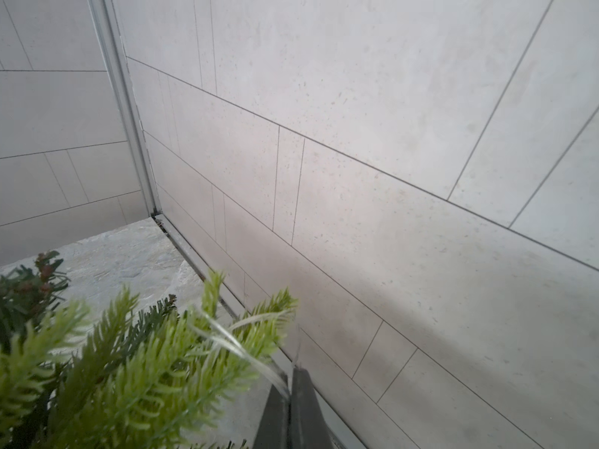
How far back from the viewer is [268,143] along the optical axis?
0.284 m

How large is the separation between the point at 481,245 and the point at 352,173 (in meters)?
0.105

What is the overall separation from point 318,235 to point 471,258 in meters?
0.140

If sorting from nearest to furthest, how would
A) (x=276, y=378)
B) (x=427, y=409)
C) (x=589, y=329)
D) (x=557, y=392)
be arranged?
(x=276, y=378), (x=589, y=329), (x=557, y=392), (x=427, y=409)

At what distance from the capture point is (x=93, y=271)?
0.502 meters

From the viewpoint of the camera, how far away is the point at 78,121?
0.515 m

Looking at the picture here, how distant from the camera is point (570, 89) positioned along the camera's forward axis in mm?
124

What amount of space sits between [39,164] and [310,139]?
1.971 feet

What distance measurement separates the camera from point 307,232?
287 mm

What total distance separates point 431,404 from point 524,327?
12.8 centimetres

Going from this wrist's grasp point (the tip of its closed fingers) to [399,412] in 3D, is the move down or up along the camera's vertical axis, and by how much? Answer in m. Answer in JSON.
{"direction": "down", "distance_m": 0.145}

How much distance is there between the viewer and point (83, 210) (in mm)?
587

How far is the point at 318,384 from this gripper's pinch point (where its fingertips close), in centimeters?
35.0

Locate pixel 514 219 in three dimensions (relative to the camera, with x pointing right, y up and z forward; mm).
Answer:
(127, 2, 153)

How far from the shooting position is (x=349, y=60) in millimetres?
190

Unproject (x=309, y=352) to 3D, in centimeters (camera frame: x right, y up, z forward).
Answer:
(1.5, -18.2, 37.6)

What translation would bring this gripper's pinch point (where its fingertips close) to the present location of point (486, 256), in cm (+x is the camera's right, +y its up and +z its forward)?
(12.6, 3.4, 7.7)

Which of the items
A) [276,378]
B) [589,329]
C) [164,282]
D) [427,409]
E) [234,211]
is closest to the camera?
[276,378]

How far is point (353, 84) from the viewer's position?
0.193m

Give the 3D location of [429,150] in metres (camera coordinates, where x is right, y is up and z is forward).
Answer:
(0.086, 0.045, 0.173)

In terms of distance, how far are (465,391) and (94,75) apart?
2.456 ft

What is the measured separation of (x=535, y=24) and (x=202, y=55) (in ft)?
1.049

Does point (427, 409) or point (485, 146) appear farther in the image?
point (427, 409)

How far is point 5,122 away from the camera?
44.5 cm

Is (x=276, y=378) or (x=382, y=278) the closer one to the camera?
(x=276, y=378)

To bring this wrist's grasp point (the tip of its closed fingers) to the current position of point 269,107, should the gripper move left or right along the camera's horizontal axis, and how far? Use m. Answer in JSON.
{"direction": "left", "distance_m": 0.029}

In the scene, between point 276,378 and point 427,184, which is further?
point 427,184
